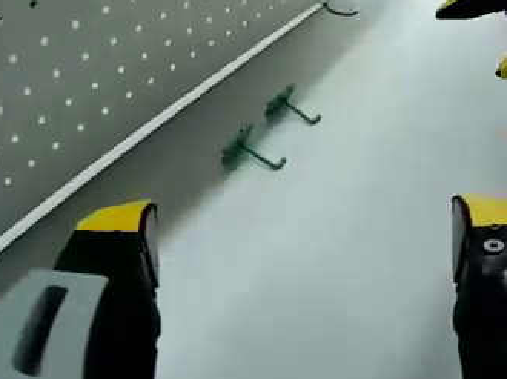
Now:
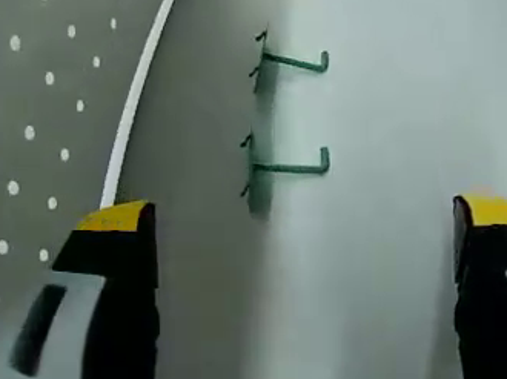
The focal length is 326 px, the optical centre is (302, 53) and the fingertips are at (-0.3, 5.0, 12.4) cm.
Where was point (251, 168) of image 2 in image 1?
[238, 144]
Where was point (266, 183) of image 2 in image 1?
[241, 156]
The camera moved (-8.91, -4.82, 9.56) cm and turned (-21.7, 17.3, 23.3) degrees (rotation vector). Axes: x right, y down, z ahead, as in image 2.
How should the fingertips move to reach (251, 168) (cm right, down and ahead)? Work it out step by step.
Match in image 1: (238, 144)
Lens distortion: small
Without the rotation = (238, 144) rotated by (21.7, -17.3, -23.3) degrees = (153, 63)
Shift in y = 63 − 168 = -105 px
Pixels from centre = 63 − 53 = 10 px
Depth = (focal length × move down − pixels from centre × move ahead) / shift = (326 × (-4.82) − 10 × 9.56) / (-105) = (-1571.32 − 95.6) / (-105) = -1666.92 / (-105) = 15.9 cm
Right of the camera ≈ -2.6 cm
Down from the camera ≈ 5.9 cm
From the fingertips = (right, down, depth) − fingertips = (-2.6, 5.9, 15.9) − (-0.3, 5.0, 12.4) = (-2.3, 0.9, 3.5) cm
Between the fingers? no
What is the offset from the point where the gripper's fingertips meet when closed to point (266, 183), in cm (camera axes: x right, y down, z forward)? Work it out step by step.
Match in image 1: (241, 156)
Lens distortion: small
Without the rotation = (241, 156) rotated by (21.7, -17.3, -23.3) degrees = (163, 72)
Shift in y = 72 − 183 = -111 px
Pixels from centre = 72 − 53 = 19 px
Depth = (focal length × move down − pixels from centre × move ahead) / shift = (326 × (-4.82) − 19 × 9.56) / (-111) = (-1571.32 − 181.64) / (-111) = -1752.96 / (-111) = 15.8 cm
Right of the camera ≈ -1.9 cm
Down from the camera ≈ 6.7 cm
From the fingertips = (right, down, depth) − fingertips = (-1.9, 6.7, 15.8) − (-0.3, 5.0, 12.4) = (-1.6, 1.7, 3.4) cm
Between the fingers? no
